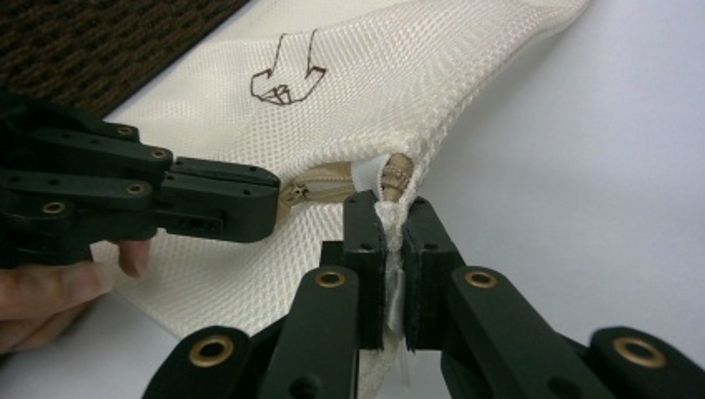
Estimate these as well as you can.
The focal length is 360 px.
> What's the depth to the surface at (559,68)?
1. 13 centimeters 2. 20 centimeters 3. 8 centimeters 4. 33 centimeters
2
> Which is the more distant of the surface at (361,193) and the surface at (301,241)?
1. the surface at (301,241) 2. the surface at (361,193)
1
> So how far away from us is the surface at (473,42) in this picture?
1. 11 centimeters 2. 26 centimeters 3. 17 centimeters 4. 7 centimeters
3
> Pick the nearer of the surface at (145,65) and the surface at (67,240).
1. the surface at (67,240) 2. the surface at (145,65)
1
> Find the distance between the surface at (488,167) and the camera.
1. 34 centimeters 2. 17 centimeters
2
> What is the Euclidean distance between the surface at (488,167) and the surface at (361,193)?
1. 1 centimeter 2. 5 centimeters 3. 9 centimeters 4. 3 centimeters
3
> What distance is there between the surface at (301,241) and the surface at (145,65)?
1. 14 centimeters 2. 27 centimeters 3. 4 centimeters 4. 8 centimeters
2
